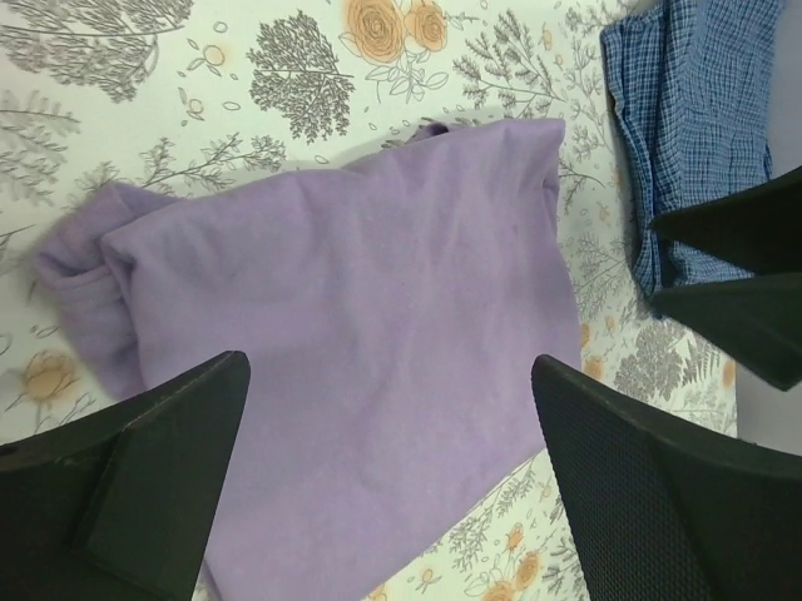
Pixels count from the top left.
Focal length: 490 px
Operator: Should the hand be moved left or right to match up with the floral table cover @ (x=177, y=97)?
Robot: Left
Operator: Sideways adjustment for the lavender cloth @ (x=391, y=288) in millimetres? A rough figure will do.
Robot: 1 mm right
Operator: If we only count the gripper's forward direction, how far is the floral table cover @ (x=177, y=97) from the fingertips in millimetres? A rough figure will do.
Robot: Approx. 125 mm
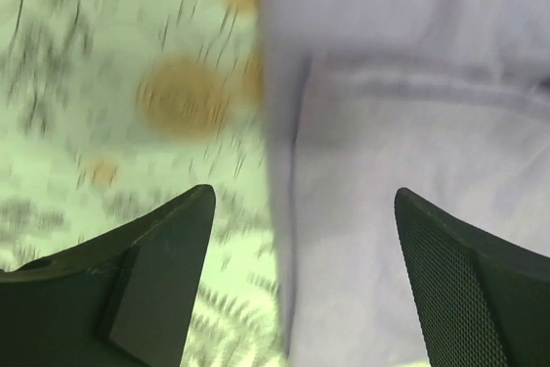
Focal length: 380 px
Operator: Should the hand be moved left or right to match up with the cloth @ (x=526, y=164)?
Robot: Right
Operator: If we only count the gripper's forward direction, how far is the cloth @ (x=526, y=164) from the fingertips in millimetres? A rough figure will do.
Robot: Approx. 49 mm
